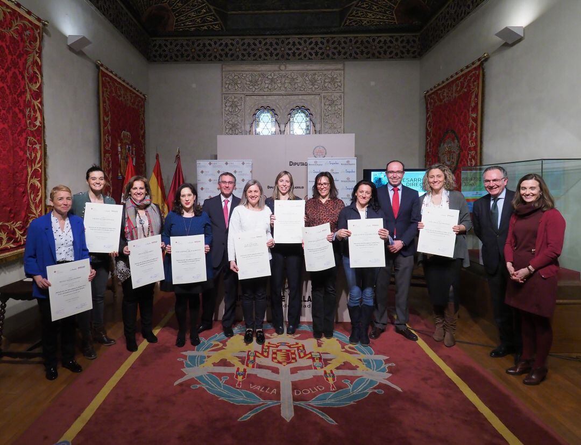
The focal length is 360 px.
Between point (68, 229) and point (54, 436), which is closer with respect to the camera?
point (54, 436)

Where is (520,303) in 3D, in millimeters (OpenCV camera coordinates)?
(1750, 618, 2713)

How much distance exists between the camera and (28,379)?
2.79 metres

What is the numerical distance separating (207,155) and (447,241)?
5729 millimetres

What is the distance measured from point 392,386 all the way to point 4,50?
15.3ft

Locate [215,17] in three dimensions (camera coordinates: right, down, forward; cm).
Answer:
(-144, -394, 686)

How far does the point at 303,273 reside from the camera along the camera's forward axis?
3879mm

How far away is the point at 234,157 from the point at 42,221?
3.80 meters

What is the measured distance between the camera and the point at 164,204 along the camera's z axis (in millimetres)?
6754

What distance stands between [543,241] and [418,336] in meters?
1.56

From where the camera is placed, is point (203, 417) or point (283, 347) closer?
point (203, 417)

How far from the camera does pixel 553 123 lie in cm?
394

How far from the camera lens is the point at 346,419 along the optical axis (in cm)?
229

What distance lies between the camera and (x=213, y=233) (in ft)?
11.4

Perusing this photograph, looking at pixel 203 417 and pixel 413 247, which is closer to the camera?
pixel 203 417

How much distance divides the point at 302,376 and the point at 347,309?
4.34 feet

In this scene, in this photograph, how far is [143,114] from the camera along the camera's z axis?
7125mm

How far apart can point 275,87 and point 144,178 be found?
5084 mm

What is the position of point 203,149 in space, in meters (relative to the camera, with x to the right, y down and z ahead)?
(-1.86, -1.55, 7.62)

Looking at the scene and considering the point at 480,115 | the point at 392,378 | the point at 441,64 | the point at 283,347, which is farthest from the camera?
the point at 441,64

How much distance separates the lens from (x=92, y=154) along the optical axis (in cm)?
521

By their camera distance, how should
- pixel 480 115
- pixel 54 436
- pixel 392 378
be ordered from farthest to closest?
pixel 480 115 → pixel 392 378 → pixel 54 436

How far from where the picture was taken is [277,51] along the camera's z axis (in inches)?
293
